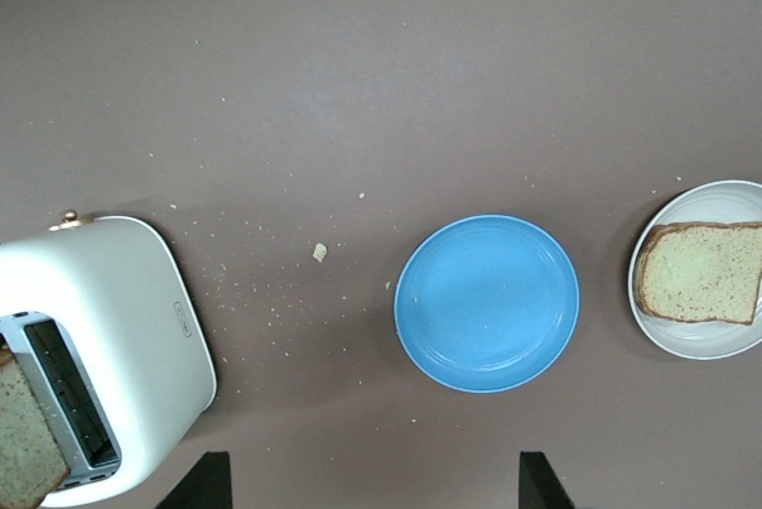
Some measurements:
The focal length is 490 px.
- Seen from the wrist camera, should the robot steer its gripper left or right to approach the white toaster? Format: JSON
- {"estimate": "left"}
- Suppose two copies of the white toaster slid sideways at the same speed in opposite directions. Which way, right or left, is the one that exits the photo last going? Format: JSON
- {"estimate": "right"}
